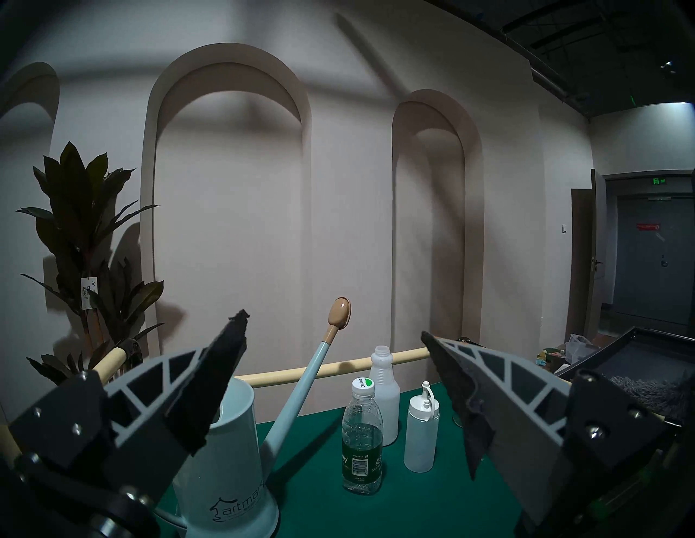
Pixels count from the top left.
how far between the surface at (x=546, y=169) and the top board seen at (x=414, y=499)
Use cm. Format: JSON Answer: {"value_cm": 340.1}
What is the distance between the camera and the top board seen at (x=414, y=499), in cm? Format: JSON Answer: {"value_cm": 34.5}
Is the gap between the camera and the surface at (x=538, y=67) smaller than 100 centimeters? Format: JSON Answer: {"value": false}
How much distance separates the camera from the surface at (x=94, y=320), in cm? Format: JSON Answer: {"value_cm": 91.9}
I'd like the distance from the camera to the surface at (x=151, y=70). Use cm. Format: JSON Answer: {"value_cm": 101.9}
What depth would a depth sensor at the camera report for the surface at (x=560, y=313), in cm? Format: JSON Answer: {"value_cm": 281.7}
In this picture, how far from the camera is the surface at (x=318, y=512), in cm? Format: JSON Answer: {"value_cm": 32.4}
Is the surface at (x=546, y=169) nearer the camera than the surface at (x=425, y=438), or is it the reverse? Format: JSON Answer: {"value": "surface at (x=425, y=438)"}
